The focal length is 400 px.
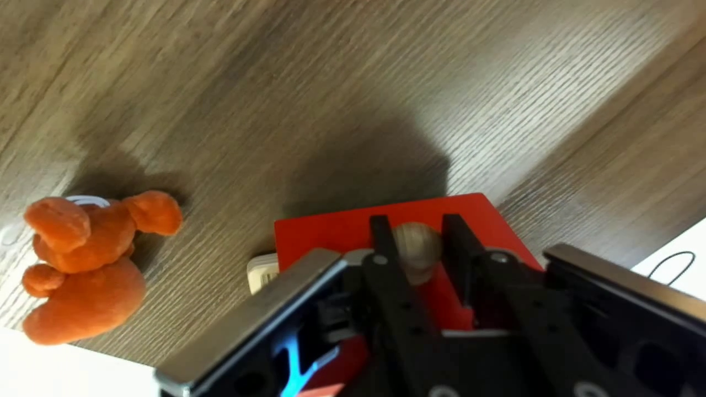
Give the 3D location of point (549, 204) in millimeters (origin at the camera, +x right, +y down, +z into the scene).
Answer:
(128, 3, 266)

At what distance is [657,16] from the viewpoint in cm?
20.3

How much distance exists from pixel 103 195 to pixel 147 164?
0.028 metres

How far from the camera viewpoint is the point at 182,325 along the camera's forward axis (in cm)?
25.7

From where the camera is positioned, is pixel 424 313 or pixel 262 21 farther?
pixel 262 21

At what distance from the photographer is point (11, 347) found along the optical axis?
237mm

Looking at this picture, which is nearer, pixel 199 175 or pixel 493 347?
pixel 493 347

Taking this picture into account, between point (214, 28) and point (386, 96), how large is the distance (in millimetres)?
81

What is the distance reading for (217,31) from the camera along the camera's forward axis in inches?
6.47

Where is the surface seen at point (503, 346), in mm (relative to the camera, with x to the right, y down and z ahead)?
(34, 33, 92)

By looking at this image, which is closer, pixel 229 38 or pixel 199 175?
pixel 229 38

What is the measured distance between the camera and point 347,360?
5.30 inches

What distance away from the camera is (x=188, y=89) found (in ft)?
0.574

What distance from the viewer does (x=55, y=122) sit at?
0.171 meters

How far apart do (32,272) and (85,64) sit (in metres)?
0.088

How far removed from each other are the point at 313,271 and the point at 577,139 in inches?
7.71

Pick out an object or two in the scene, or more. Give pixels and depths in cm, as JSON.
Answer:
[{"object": "lumpy orange-red toy", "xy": [83, 269], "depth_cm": 17.5}, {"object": "round wooden knob", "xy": [418, 246], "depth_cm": 16.4}]

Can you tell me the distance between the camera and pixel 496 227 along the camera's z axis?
7.56 inches
